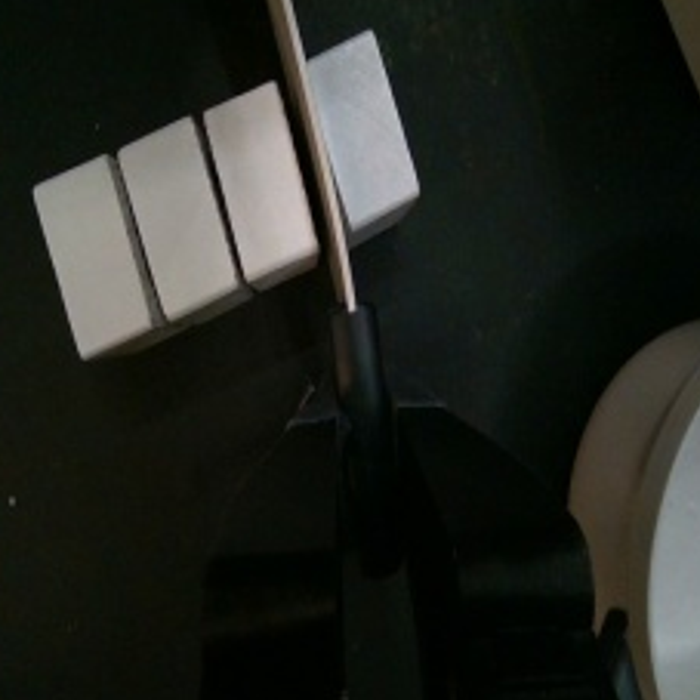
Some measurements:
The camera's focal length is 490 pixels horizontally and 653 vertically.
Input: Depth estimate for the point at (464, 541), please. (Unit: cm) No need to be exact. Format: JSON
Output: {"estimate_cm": 8}
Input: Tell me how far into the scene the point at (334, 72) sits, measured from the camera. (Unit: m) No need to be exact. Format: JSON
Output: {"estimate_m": 0.14}
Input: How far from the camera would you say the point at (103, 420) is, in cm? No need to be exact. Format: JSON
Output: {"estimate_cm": 17}
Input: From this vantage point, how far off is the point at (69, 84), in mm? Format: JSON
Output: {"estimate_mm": 175}
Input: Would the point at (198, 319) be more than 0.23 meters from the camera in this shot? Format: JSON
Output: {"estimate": false}
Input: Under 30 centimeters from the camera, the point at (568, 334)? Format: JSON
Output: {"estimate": true}
